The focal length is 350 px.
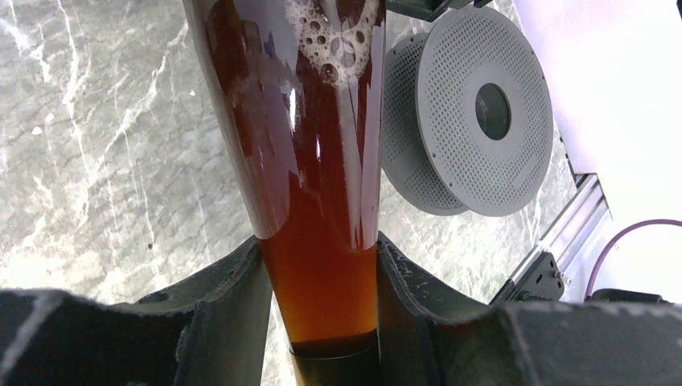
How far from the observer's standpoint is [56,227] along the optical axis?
0.688 feet

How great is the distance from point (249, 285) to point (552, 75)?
0.58m

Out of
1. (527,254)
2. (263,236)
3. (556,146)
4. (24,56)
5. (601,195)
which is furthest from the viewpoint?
(601,195)

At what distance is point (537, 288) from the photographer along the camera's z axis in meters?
0.45

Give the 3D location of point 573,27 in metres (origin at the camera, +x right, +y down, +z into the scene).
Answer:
(0.321, -0.230, 0.471)

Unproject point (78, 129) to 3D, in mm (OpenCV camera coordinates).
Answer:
(-165, -42, 217)

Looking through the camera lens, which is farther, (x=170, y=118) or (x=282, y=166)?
(x=170, y=118)

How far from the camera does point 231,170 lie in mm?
265

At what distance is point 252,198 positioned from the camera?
0.10 meters

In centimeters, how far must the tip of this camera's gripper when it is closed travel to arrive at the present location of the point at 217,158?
14.7

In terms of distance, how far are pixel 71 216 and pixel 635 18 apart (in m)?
0.61

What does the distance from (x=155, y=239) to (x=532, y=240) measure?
17.79 inches

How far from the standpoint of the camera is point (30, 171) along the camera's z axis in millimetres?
205

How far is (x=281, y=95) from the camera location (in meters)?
0.08

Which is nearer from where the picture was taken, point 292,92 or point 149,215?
point 292,92

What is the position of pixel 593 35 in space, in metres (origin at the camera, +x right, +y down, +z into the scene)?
(0.340, -0.214, 0.461)

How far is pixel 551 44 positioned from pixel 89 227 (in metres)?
0.59

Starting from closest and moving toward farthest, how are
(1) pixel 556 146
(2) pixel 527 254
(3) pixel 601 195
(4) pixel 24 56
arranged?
(4) pixel 24 56 < (2) pixel 527 254 < (1) pixel 556 146 < (3) pixel 601 195

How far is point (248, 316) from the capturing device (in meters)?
0.10

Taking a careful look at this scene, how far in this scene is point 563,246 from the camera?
503mm

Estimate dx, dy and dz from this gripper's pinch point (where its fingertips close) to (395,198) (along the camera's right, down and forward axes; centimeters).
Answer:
(6.1, -1.4, 19.6)

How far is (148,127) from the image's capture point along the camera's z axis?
237mm

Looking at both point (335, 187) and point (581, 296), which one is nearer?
point (335, 187)

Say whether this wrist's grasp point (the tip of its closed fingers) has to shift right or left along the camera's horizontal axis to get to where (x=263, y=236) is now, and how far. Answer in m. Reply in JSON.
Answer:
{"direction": "left", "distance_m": 0.018}

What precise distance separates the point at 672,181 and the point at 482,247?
324mm

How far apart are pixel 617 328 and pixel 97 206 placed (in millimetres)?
262

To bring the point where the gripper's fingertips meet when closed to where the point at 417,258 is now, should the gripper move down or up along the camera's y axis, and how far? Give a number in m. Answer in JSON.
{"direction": "down", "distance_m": 0.048}
